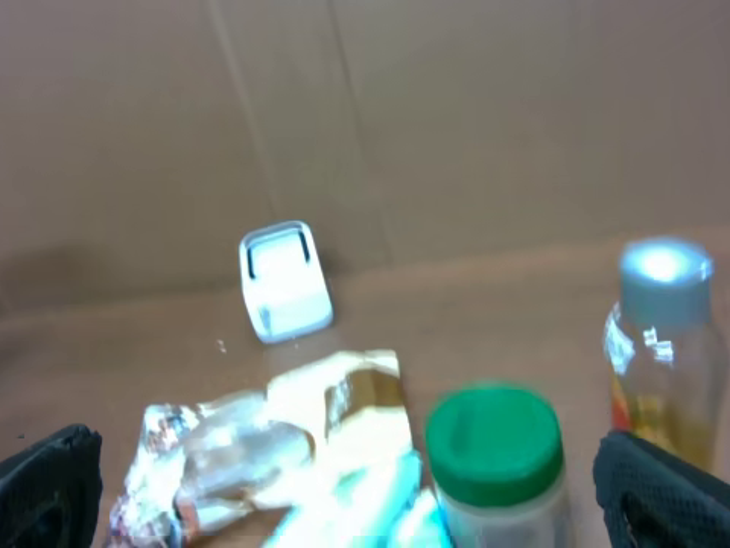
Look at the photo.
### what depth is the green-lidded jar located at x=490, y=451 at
23.1 cm

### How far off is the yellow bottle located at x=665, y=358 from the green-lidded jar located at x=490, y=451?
8.6 cm

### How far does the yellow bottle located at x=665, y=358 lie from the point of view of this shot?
19.5 cm

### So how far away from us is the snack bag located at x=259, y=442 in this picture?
35.7 cm

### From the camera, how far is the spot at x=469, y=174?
59.1 cm

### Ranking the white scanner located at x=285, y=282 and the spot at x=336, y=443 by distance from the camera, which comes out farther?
the white scanner located at x=285, y=282

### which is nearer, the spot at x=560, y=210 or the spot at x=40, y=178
the spot at x=560, y=210

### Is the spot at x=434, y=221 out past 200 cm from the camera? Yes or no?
no

